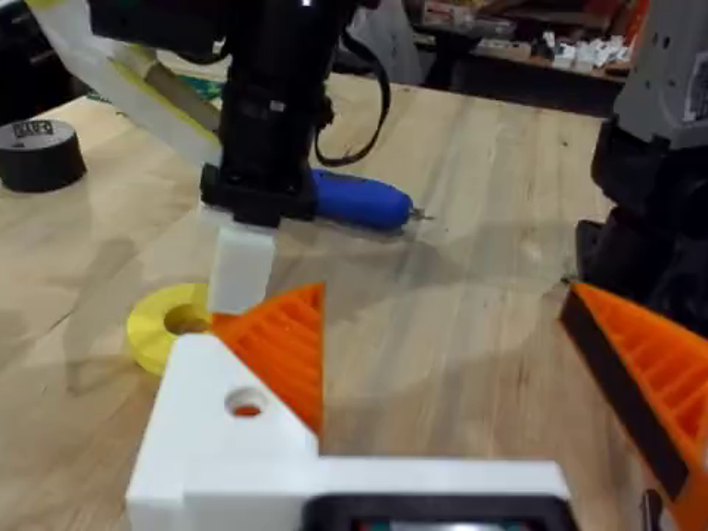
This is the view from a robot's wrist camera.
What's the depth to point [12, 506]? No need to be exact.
Looks like 27 centimetres.
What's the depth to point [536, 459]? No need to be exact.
Looks like 34 centimetres.
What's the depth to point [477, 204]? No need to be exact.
Looks like 62 centimetres.
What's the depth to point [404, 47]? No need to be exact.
Looks like 165 centimetres.
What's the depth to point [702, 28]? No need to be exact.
Looks like 35 centimetres.
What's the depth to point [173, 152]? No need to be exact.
Looks like 65 centimetres.
